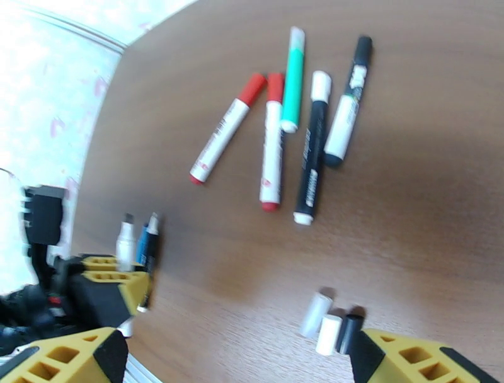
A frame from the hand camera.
In the picture, is moving to the black cap @ column 365, row 44 from the centre a move towards or away from the right edge?
Answer: Towards.
If the red-ended pen @ column 237, row 112 and the black pen @ column 320, row 81 were packed in a box in reverse order from how the photo shows them, which side would the red-ended pen @ column 237, row 112 be on, left or right?
Answer: Right.
After rotating the image a quarter turn to the right, would the red-ended pen @ column 237, row 112 sit above or below the black cap @ column 365, row 44?
Answer: Above.
